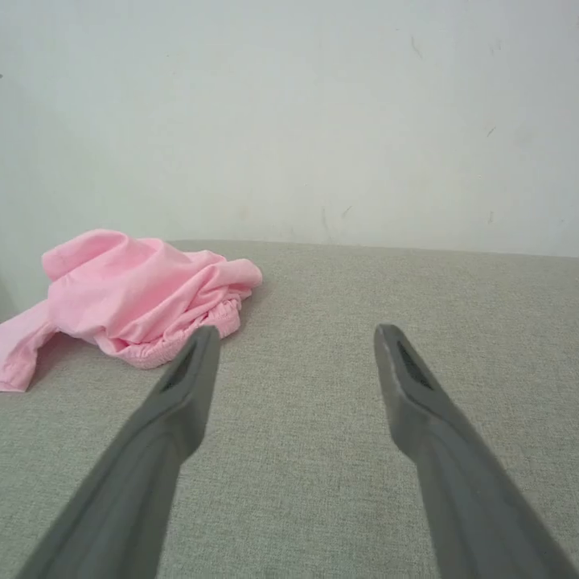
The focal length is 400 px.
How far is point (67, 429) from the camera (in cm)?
28.0
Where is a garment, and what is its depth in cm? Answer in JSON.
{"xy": [137, 290], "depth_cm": 31.2}
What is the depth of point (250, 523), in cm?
22.1
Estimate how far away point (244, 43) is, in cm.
54.9
